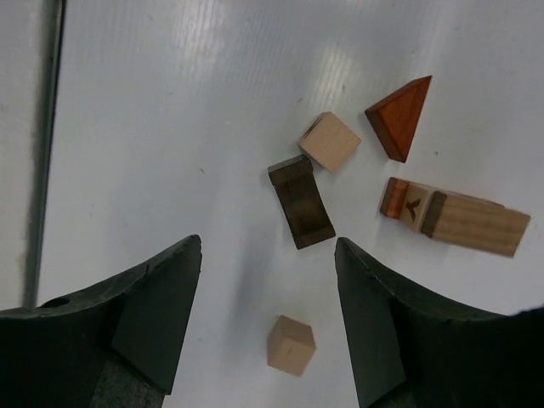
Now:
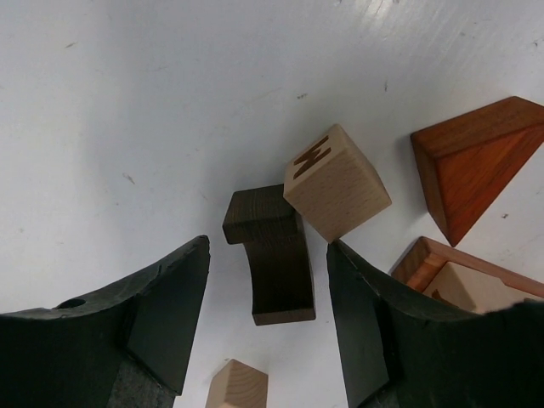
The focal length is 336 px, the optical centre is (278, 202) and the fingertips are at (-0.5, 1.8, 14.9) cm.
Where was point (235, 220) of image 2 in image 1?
[275, 169]
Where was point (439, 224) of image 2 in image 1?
[394, 155]
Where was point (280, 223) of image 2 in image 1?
[301, 163]
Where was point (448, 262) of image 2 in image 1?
[409, 183]
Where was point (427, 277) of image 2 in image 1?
[401, 196]
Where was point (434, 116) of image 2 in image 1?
[373, 100]
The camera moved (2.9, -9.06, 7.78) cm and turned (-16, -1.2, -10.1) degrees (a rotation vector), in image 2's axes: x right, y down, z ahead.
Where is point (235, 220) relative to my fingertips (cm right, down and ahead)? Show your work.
In image 1: (275, 169)
Lens distortion: small
Corrected for the turn = (275, 169) rotated by (16, 1.2, 10.1) degrees = (297, 70)
Disparity in y = 70 - 220 = -150 px
Pixels from centre = 70 - 202 = -132 px
Depth = (focal length · move down - pixels from centre · move ahead) / disparity = (336 · (-9.06) - (-132) · 7.78) / (-150) = (-3044.16 - (-1026.96)) / (-150) = -2017.2 / (-150) = 13.4 cm
Right of the camera = (x - centre x) · depth / focal length = (235 - 278) · 13.4 / 336 = -1.7 cm
Down from the camera = (y - centre y) · depth / focal length = (220 - 202) · 13.4 / 336 = 0.7 cm
Offset = (right, down, depth) - fingertips = (-1.7, 0.7, 13.4) - (-0.5, 1.8, 14.9) = (-1.2, -1.1, -1.5) cm
Between the fingers? no
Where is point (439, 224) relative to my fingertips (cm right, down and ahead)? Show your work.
In image 1: (394, 155)
Lens distortion: small
Corrected for the turn = (394, 155) rotated by (16, 1.2, 10.1) degrees = (427, 77)
Disparity in y = 77 - 224 = -147 px
Pixels from centre = 77 - 202 = -125 px
Depth = (focal length · move down - pixels from centre · move ahead) / disparity = (336 · (-9.06) - (-125) · 7.78) / (-147) = (-3044.16 - (-972.5)) / (-147) = -2071.66 / (-147) = 14.1 cm
Right of the camera = (x - centre x) · depth / focal length = (439 - 278) · 14.1 / 336 = 6.8 cm
Down from the camera = (y - centre y) · depth / focal length = (224 - 202) · 14.1 / 336 = 0.9 cm
Offset = (right, down, depth) - fingertips = (6.8, 0.9, 14.1) - (-0.5, 1.8, 14.9) = (7.3, -0.9, -0.8) cm
Between the fingers? no
